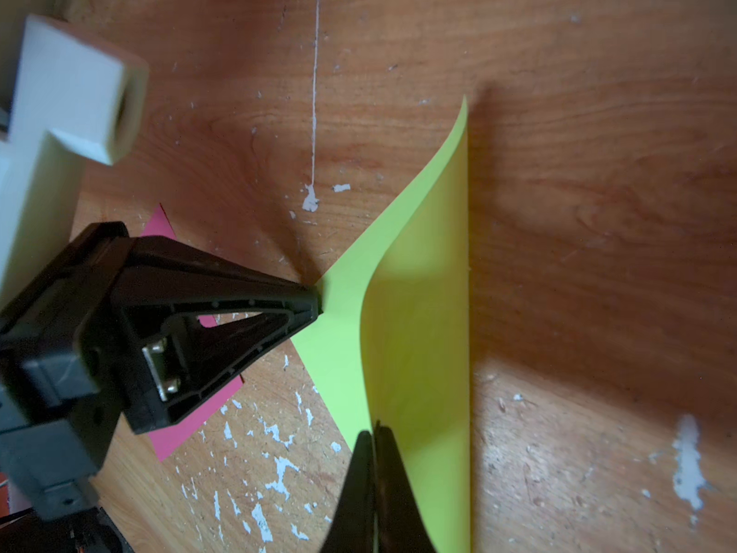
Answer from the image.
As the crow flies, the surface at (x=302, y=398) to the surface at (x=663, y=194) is 17.9 cm.
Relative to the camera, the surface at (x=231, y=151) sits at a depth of 19.5 cm.
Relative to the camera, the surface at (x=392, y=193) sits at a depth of 14.1 cm.
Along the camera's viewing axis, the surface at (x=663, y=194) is 9.4 cm out.
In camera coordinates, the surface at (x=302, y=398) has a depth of 18.0 cm.
